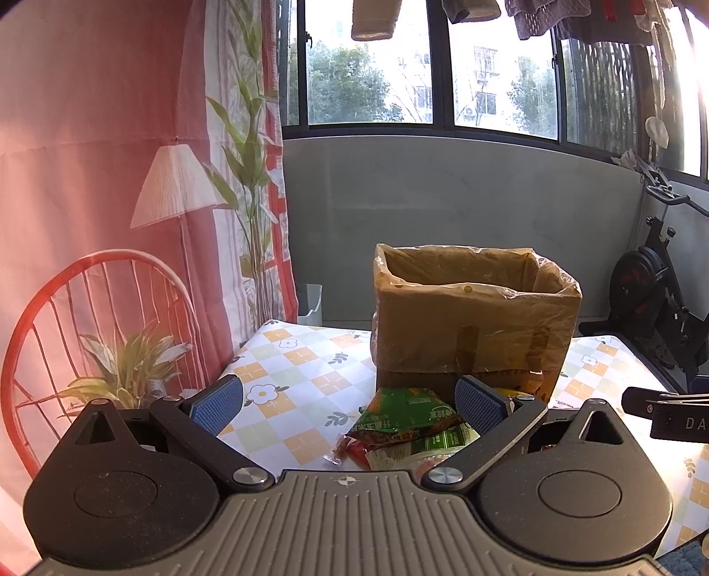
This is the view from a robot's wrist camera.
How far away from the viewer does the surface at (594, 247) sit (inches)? It's roughly 60.8 in from the lens.
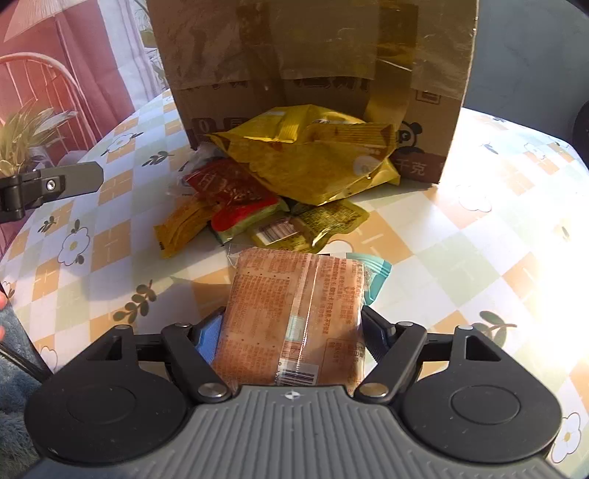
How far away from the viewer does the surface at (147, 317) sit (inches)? It's roughly 7.4 in from the lens.
